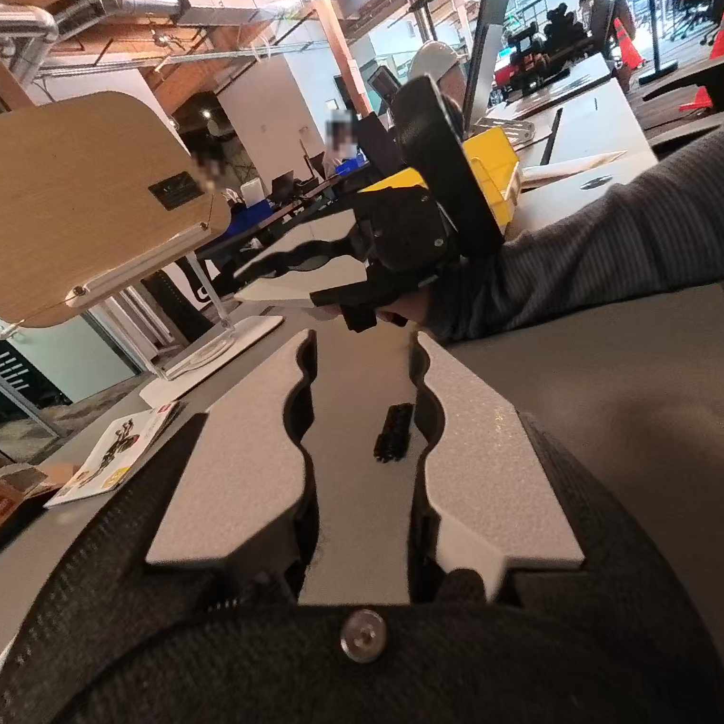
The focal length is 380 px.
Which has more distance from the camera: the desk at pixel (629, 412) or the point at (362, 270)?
Of the point at (362, 270) and the desk at pixel (629, 412), the one with the larger depth is the point at (362, 270).

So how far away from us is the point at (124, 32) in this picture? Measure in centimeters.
The estimated depth of the point at (124, 32) from the camera is 427.3 cm.

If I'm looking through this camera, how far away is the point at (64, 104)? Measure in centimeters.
Relative to the camera, the point at (64, 104) sits at a depth of 52.8 cm.

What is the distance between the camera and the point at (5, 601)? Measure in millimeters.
Along the camera's viewing axis, the point at (5, 601) is 295 mm out.

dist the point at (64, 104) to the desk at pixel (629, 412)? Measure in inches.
Between the point at (64, 104) and the desk at pixel (629, 412), the distance is 28.6 in.

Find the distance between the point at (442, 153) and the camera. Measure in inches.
The depth of the point at (442, 153) is 7.8 in.

